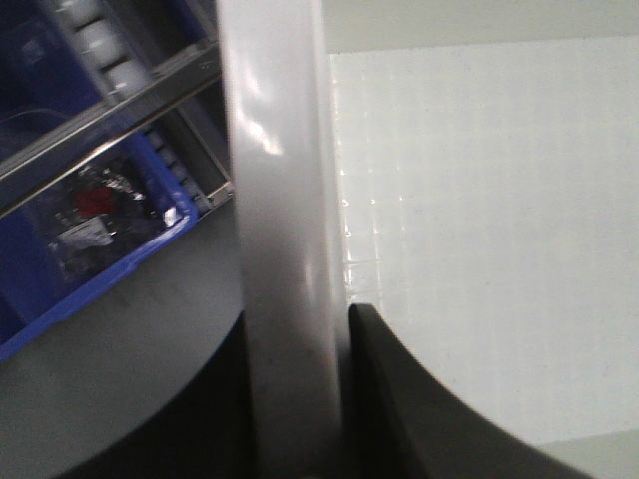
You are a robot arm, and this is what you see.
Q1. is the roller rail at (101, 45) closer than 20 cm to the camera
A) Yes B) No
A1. B

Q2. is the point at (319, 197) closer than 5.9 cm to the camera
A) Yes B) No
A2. B

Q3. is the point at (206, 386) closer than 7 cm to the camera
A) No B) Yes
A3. A

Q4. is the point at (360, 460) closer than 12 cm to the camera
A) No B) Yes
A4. B

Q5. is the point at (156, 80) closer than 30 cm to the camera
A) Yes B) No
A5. B

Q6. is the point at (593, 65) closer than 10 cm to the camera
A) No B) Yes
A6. A

